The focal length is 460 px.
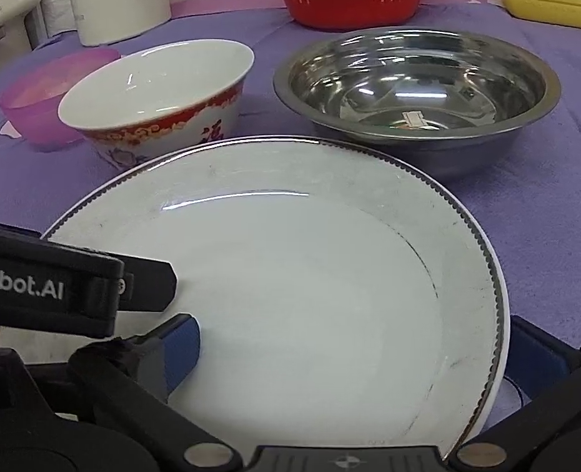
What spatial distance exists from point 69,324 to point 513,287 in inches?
5.85

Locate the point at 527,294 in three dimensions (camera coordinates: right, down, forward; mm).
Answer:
(88, 23, 158)

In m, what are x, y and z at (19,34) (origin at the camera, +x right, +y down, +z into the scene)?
(-0.468, -0.322, 0.634)

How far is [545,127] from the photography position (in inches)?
9.51

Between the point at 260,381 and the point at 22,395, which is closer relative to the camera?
the point at 22,395

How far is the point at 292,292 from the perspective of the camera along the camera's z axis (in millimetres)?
168

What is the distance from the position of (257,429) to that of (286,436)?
0.01m

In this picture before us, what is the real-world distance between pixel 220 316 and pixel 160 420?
0.10 metres

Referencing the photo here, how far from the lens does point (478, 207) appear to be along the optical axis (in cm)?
19.8

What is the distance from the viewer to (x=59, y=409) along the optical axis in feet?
0.26

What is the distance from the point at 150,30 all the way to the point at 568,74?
0.47 metres

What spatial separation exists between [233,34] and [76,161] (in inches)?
9.43

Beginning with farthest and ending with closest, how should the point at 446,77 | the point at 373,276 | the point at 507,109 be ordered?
1. the point at 446,77
2. the point at 507,109
3. the point at 373,276

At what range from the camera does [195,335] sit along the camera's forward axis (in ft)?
0.48

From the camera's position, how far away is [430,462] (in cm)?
5.5

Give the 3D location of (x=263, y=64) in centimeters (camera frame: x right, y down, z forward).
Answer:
(-2.4, -13.8, 36.3)

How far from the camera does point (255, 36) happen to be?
1.400ft

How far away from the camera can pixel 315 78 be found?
24.4 cm

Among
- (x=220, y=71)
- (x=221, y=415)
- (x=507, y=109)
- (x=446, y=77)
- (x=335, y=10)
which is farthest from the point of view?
(x=335, y=10)

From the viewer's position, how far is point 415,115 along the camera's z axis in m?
0.24

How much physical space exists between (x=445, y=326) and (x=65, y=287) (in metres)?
0.11

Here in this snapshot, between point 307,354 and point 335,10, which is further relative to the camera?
point 335,10
